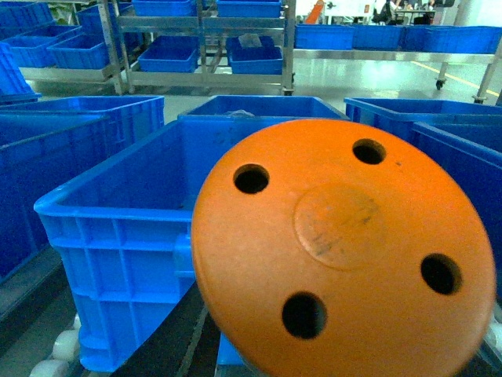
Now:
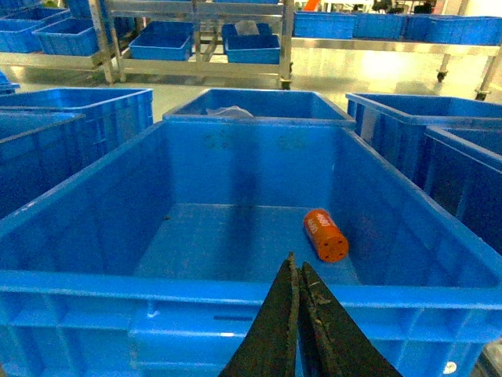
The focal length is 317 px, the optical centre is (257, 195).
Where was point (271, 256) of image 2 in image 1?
hidden
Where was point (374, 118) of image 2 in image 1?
[369, 118]
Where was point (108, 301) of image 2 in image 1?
[157, 228]
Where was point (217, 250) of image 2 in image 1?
hidden
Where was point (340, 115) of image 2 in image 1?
[336, 114]
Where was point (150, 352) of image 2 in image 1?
[188, 264]
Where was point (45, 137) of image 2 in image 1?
[77, 134]
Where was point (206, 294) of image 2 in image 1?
hidden
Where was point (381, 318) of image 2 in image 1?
hidden
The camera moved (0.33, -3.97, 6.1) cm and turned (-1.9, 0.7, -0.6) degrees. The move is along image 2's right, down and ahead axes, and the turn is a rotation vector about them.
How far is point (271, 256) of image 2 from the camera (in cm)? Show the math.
Match in image 1: hidden, so can't triangulate
Depth ≈ 46.5 cm
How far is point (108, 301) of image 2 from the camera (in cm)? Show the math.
Match in image 1: (157, 228)
Lens distortion: small
Without the rotation = (157, 228) rotated by (1.9, -0.7, 0.6) degrees = (153, 216)
Disparity in y = 216 - 301 = -85 px
Pixels from centre = 216 - 195 = 21 px
Depth = (focal length * move down - pixels from centre * move ahead) / disparity = (317 * (-3.97) - 21 * 6.1) / (-85) = (-1258.49 - 128.1) / (-85) = -1386.59 / (-85) = 16.3 cm
